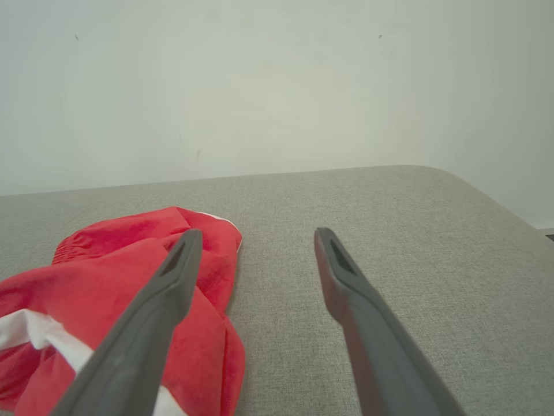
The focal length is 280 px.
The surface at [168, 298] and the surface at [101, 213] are 15 inches apart.
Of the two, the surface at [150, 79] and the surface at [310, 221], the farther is the surface at [150, 79].
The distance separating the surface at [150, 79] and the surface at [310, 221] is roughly 18 inches.
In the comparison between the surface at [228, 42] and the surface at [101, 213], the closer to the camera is the surface at [101, 213].
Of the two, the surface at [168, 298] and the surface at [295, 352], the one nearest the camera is the surface at [168, 298].
